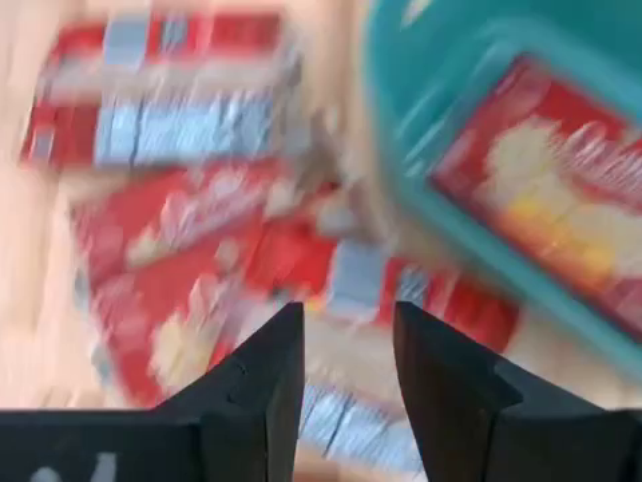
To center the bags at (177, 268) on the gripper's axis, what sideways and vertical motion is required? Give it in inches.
Left by 3.4 inches / down by 1.7 inches
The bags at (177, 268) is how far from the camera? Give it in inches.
9.5 inches
